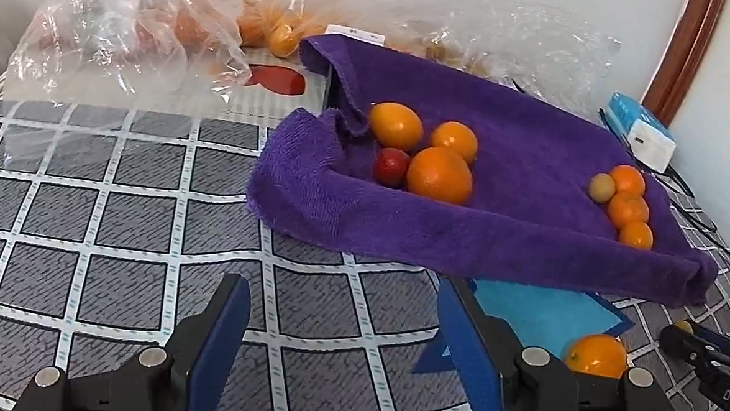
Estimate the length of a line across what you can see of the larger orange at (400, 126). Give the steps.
Physical size: about 3.7 cm
Edges: (369, 119), (423, 132)
Size in pixels = sqrt((423 - 369)^2 + (132 - 119)^2) = 56 px
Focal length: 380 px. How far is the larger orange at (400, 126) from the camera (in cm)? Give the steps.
Distance = focal length * physical size / size in pixels = 380 * 3.7 / 56 = 25.1 cm
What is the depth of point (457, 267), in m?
0.19
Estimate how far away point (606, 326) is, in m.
0.19
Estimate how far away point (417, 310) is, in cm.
16.9
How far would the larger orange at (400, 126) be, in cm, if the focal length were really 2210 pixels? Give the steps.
Distance = focal length * physical size / size in pixels = 2210 * 3.7 / 56 = 146.0 cm
